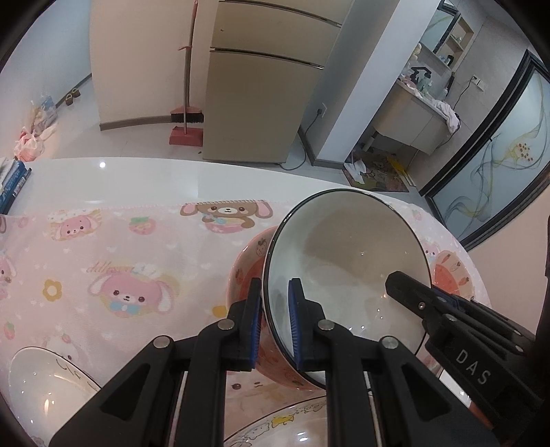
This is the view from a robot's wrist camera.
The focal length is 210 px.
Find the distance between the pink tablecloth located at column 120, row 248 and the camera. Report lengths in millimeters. Around 167 mm
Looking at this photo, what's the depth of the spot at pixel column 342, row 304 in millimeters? Around 145 mm
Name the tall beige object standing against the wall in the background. A refrigerator
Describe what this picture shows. A black gripper holds a white dish with a dark rim above a table with a pink cartoon-print cover and other dishes, with a refrigerator and a sink area in the background.
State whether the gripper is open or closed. The gripper is partly closed, gripping a dish between its fingers.
